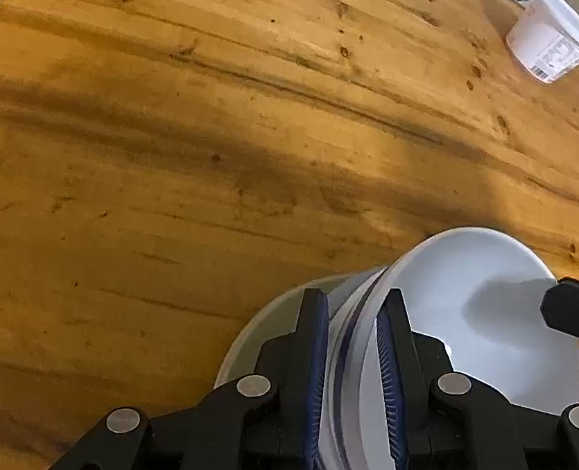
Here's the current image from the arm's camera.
<question>What's the z-distance of point (x=573, y=37) from the camera (millimetres)? Roughly is fine.</question>
<answer>367</answer>
<question>Identify whichever of point (x=538, y=248) and point (x=494, y=122) lies farther from the camera.</question>
<answer>point (x=494, y=122)</answer>
<question>Of point (x=17, y=430) and point (x=403, y=356), which one is farther from the camera?</question>
<answer>point (x=17, y=430)</answer>
<question>distance from point (x=494, y=122) to point (x=64, y=98) (millimetres)? Roughly is fine.</question>
<answer>360</answer>
<question>How far from the camera would you say point (x=550, y=450) is (millimetres)? Roughly is fine.</question>
<answer>62</answer>
